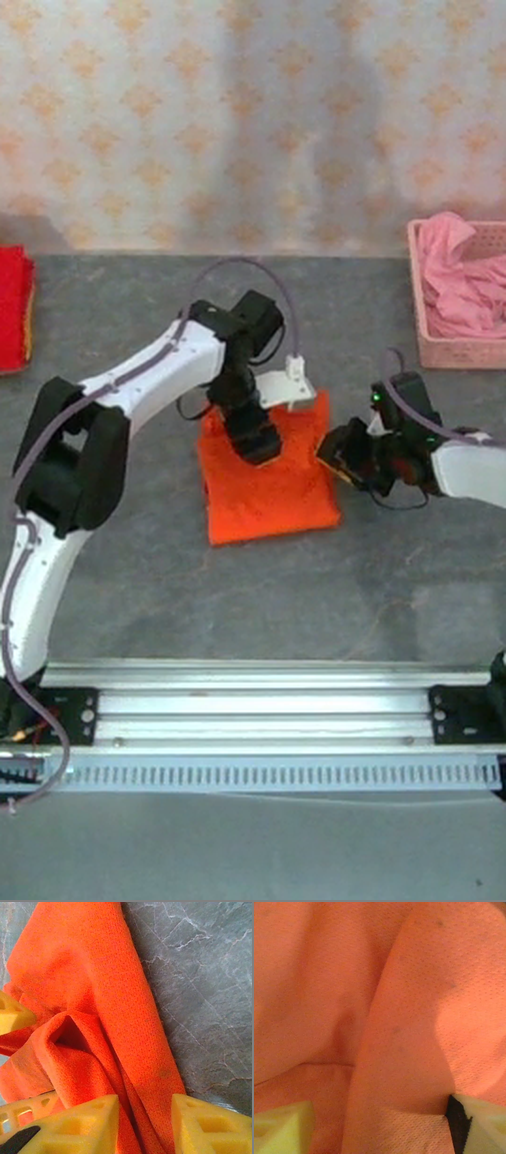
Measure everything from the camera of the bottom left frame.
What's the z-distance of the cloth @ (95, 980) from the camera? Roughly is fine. 4 in.
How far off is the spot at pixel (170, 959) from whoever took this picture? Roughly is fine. 4 in.
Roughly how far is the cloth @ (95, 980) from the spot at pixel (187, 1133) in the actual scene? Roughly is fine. About 3 in apart.
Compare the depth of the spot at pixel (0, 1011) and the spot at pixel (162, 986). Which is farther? The spot at pixel (0, 1011) is further.
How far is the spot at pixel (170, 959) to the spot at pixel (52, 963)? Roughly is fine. I'd say 3 in.
